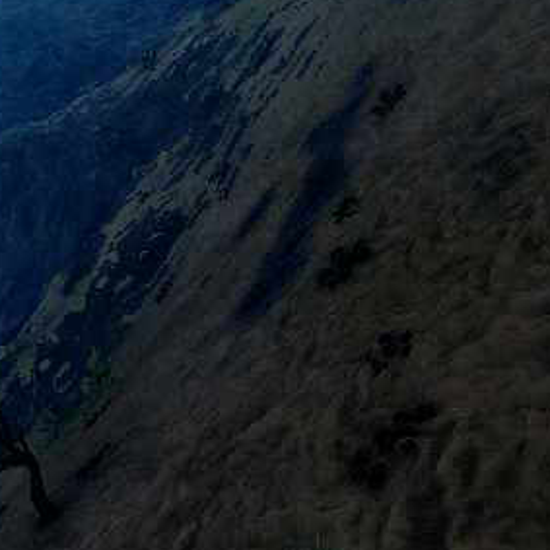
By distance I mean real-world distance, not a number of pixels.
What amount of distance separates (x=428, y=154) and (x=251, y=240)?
431 centimetres

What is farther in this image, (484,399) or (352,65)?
(352,65)

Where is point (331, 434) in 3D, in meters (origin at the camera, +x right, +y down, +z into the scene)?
(0.32, 0.98, 3.82)

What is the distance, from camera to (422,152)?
7389 mm

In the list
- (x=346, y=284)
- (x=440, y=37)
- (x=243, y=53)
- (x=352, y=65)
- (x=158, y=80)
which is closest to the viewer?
(x=346, y=284)

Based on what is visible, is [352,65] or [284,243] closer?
[284,243]

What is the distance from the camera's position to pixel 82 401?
14.5 metres

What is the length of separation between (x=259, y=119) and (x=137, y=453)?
10455 mm

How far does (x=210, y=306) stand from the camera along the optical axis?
10.1 metres

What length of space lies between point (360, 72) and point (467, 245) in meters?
8.00

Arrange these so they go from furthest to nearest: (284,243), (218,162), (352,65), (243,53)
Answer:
(243,53) → (218,162) → (352,65) → (284,243)

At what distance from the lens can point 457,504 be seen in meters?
2.53

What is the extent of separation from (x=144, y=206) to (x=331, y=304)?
13575 millimetres

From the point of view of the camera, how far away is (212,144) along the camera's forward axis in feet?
58.4

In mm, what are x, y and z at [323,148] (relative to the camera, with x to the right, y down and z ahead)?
(743, -2100, 10888)

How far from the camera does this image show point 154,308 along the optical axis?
48.5 feet

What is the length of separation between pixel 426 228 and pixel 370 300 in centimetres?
88

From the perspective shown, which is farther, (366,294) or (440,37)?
(440,37)

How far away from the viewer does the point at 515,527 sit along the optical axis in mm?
2270

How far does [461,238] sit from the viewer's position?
195 inches

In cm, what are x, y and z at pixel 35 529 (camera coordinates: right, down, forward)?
(-313, 333, 758)

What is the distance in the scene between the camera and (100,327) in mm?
16390

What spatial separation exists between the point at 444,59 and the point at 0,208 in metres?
22.1
